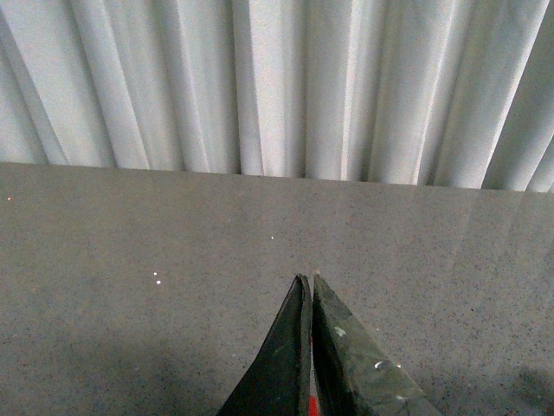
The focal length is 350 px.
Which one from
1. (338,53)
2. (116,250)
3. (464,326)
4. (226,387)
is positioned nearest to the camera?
(226,387)

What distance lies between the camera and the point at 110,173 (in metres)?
0.73

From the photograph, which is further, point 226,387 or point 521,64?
point 521,64

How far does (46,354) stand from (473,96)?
0.70 meters

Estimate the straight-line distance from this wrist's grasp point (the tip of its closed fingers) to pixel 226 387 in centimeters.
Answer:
26.4

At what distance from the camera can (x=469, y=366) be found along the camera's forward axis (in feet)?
1.08

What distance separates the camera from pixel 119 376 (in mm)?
330

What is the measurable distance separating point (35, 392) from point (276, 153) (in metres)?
0.51

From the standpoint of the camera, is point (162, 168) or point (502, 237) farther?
point (162, 168)

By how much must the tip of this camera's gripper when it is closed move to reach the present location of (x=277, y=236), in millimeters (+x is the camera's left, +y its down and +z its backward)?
(8, 13, -419)

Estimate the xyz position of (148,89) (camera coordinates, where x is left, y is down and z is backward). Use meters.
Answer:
(0.245, -0.235, -0.656)

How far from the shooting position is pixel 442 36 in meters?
0.52

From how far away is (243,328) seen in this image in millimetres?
375

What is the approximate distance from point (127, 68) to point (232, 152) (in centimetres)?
24.5

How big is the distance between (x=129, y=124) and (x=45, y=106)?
164 millimetres

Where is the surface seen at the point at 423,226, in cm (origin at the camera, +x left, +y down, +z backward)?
(-22.8, 2.1, -53.4)

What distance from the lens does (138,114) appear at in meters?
0.68

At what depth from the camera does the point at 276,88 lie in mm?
604

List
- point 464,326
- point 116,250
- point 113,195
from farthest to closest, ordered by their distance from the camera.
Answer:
point 113,195
point 116,250
point 464,326

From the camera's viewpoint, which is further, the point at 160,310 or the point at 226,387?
the point at 160,310

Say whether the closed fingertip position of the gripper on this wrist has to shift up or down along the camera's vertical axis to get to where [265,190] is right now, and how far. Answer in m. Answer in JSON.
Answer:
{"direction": "up", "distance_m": 0.064}

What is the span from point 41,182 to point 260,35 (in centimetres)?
52.8

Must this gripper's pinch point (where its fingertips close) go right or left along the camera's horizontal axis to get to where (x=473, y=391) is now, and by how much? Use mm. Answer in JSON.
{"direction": "right", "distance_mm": 169}

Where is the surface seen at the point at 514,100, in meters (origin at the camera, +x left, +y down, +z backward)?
(-0.413, -0.196, -0.593)

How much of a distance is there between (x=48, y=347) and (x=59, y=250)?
0.18 meters

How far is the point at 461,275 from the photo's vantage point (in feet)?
1.44

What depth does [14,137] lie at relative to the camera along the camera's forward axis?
0.75 metres
